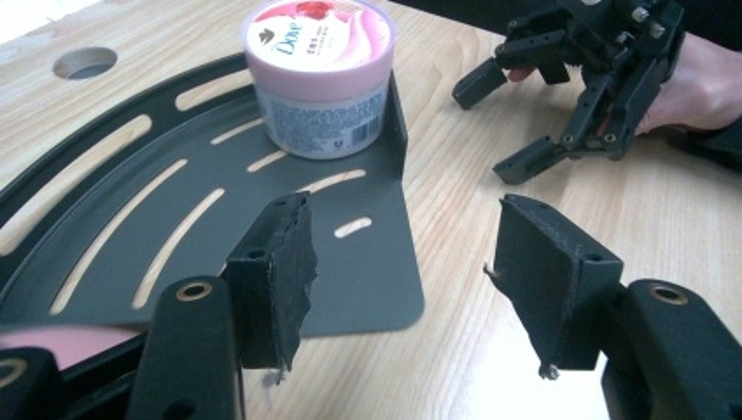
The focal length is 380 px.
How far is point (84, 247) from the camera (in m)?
0.219
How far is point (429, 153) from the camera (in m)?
0.280
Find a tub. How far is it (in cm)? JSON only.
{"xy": [317, 74], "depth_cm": 21.2}
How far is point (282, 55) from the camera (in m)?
0.220
